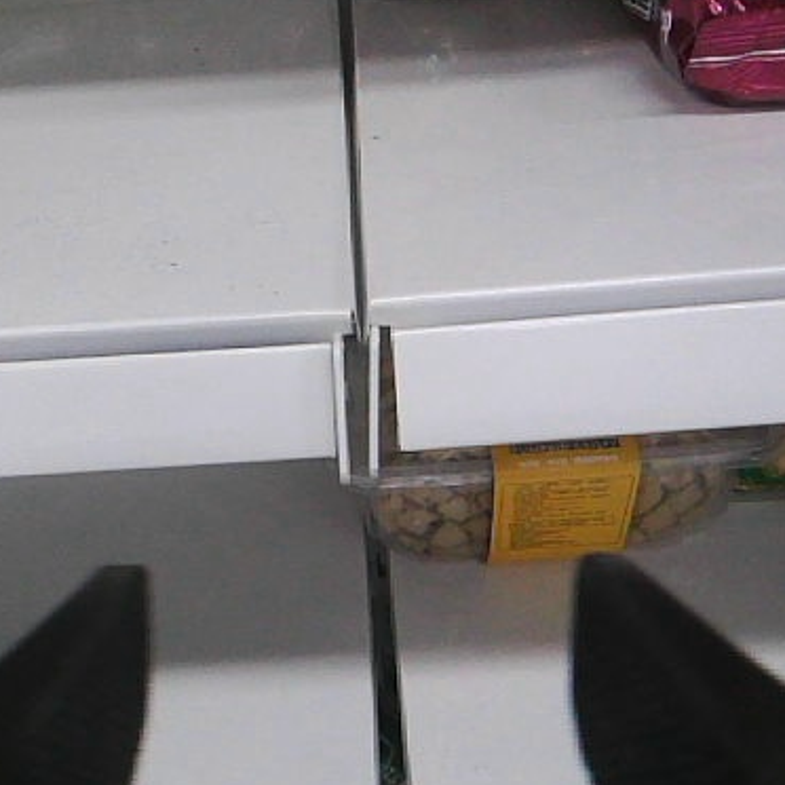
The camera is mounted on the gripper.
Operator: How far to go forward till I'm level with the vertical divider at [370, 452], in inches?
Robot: Close to 4.8 inches.
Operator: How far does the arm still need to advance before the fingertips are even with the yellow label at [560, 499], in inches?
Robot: Something like 14.3 inches.
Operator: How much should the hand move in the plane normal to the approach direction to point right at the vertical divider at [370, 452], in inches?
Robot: Go 0.2 inches right and 1.4 inches down.
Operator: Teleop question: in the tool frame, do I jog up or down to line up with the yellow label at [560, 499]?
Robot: Move down.
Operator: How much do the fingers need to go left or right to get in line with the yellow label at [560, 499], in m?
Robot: Probably 0.108 metres right.
